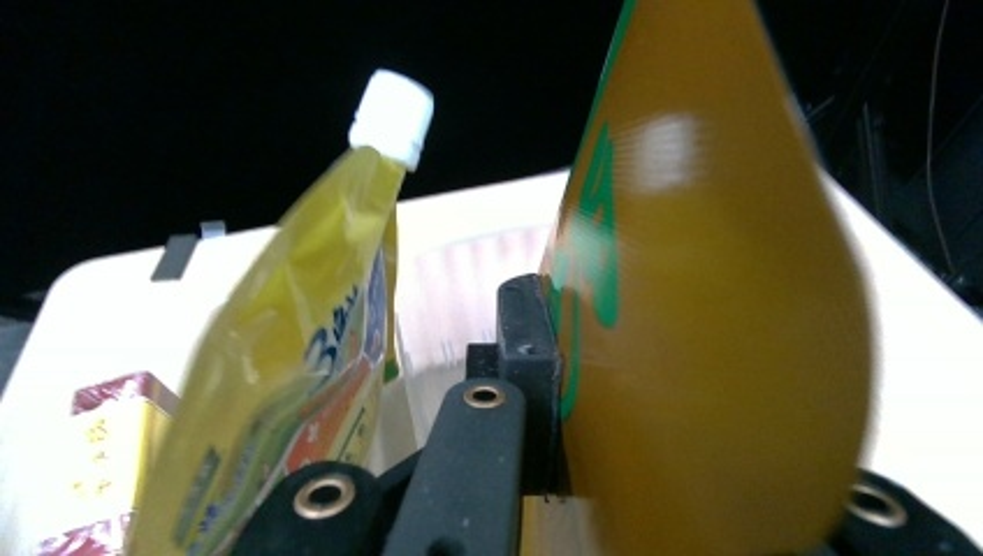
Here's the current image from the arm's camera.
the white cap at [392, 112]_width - 21 mm
